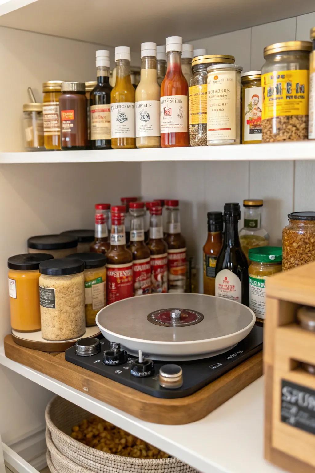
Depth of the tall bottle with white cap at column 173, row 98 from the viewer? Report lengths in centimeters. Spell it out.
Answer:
one hundred twenty-one centimetres
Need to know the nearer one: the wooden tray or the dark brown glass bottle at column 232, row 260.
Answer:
the wooden tray
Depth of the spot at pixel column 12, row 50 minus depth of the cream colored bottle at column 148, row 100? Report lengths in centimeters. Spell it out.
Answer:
twenty-one centimetres
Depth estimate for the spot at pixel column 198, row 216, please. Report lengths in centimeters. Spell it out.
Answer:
one hundred sixty-six centimetres
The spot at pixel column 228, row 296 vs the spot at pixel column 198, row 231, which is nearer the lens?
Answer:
the spot at pixel column 228, row 296
